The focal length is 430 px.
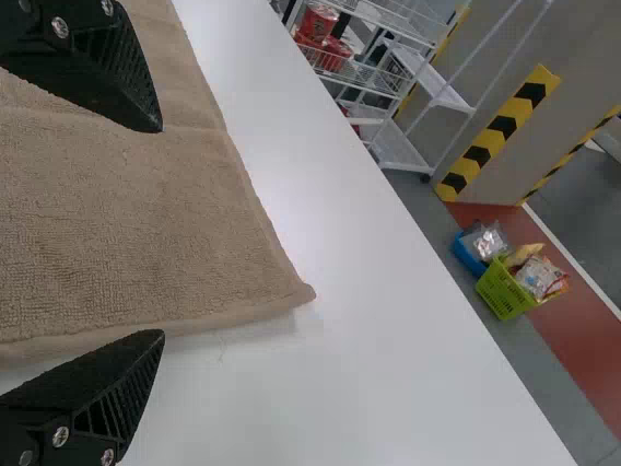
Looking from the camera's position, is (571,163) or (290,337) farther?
(571,163)

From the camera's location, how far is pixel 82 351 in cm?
21.5

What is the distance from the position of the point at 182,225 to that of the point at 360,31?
3.955m

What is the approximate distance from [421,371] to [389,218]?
0.163 m

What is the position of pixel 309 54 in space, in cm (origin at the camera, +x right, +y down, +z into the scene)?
(-0.1, -72.0, 172.1)

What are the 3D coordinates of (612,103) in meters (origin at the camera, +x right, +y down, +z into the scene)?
(1.612, -0.693, 2.203)

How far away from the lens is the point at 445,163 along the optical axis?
2.302 m

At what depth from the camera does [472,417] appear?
0.291m

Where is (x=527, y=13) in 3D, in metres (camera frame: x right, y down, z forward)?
(0.944, -0.957, 1.810)

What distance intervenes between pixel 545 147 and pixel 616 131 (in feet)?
14.476

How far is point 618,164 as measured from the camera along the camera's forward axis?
528.7 centimetres

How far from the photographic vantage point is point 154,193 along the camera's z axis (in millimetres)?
305

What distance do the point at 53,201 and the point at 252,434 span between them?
0.585ft

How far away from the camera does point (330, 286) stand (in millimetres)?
320

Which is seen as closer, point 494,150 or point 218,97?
point 218,97

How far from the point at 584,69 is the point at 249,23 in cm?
189.7

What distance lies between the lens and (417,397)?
0.283m

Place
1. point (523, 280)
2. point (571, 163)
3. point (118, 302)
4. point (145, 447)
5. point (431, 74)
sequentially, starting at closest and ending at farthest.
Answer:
point (145, 447) → point (118, 302) → point (523, 280) → point (431, 74) → point (571, 163)

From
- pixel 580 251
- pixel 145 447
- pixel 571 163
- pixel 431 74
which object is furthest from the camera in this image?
pixel 571 163

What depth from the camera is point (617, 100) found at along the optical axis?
219.3 cm

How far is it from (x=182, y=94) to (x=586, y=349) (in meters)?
2.223

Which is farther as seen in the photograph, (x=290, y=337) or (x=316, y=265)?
(x=316, y=265)

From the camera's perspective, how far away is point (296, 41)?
168.2 cm
